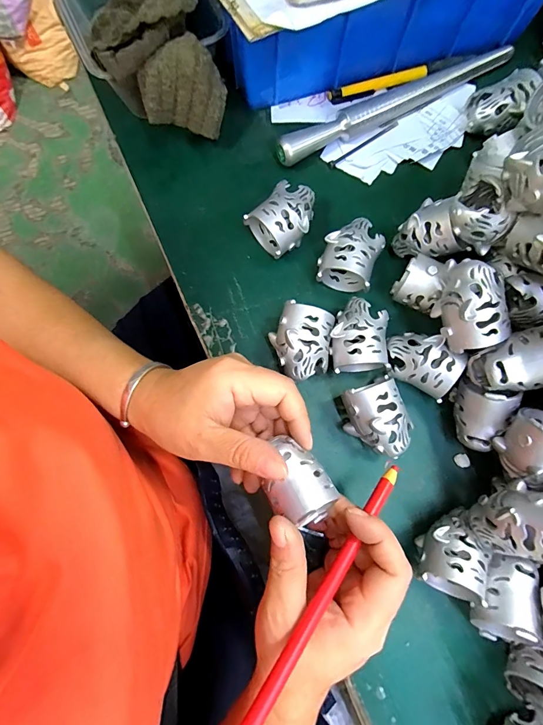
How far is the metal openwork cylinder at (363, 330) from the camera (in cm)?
26.3
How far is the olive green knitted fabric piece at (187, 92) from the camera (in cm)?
26.4
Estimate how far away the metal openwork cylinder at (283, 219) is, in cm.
27.8
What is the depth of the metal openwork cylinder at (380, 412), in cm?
25.3
